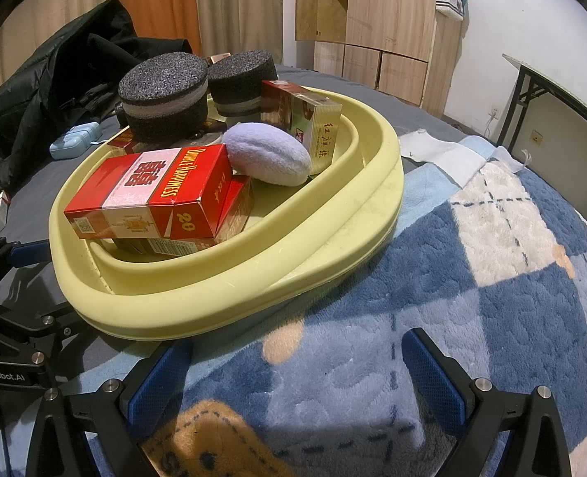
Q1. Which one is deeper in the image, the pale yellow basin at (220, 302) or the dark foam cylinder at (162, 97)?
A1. It would be the dark foam cylinder.

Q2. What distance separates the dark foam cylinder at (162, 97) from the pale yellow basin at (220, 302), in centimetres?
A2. My estimate is 13.4 centimeters.

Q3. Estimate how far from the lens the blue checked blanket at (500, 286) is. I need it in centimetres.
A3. Around 10.1 centimeters.

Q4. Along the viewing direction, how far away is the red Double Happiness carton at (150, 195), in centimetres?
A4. Its depth is about 9.8 centimeters.

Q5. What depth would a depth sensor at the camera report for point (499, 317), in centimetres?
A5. Around 9.1 centimeters.

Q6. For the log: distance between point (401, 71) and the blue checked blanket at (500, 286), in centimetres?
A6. Roughly 165.5 centimeters.

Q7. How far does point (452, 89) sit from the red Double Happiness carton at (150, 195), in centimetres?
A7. 199.7 centimeters

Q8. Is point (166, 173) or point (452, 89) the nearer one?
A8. Point (166, 173) is nearer the lens.

